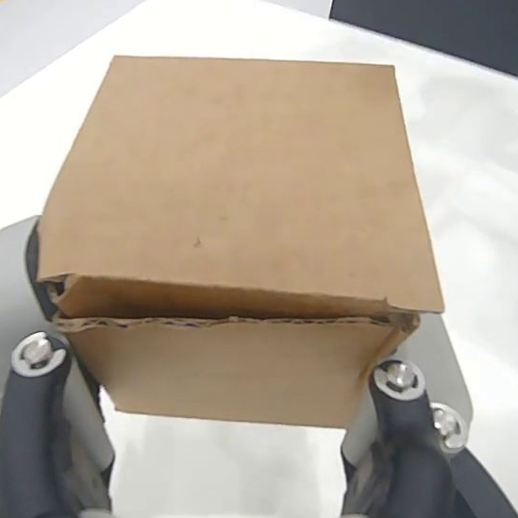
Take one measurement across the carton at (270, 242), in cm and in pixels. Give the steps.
True size ≈ 8.1 cm
Edge pixels: (37, 234), (432, 248)
Size in pixels = sqrt((432 - 37)^2 + (248 - 234)^2) = 395 px
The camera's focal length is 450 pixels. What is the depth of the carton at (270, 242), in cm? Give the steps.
Depth = focal length * true size / size in pixels = 450 * 8.1 / 395 = 9.2 cm
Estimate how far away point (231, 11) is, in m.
0.505
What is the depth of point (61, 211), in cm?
9.9
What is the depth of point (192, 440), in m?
0.241
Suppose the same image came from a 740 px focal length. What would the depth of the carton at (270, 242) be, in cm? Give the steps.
Depth = focal length * true size / size in pixels = 740 * 8.1 / 395 = 15.2 cm
